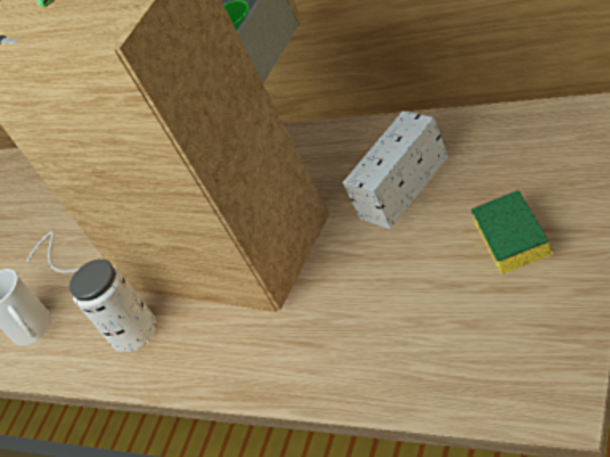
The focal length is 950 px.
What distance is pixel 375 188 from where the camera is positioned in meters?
1.463

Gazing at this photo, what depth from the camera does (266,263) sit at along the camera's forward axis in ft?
4.733

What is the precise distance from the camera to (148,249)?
4.910ft

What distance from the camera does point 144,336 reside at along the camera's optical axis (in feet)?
5.013

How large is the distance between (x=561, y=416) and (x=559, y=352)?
0.311 ft

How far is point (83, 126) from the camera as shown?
129.3 cm

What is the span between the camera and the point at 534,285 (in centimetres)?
134.8

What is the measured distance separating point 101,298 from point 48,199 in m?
0.557

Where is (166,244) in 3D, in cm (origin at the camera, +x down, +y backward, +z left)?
(2.5, -146.1, 21.5)

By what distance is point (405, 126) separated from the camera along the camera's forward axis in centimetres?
153.5

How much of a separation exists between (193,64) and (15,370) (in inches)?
27.15

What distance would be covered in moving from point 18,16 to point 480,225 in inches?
28.66

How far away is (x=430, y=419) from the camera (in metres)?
1.260

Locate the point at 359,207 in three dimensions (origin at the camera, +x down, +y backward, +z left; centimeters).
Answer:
(-3.3, -153.0, -8.5)
